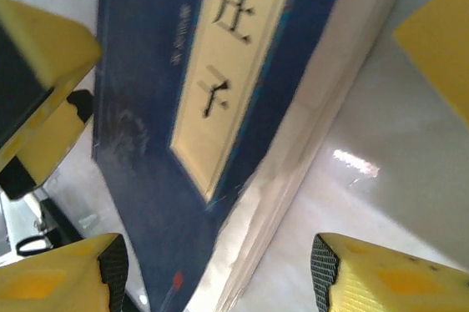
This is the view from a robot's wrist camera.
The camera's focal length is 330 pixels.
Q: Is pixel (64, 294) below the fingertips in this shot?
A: yes
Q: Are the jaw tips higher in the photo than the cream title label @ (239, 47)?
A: no
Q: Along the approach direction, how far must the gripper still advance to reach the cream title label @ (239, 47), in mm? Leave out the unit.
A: 18
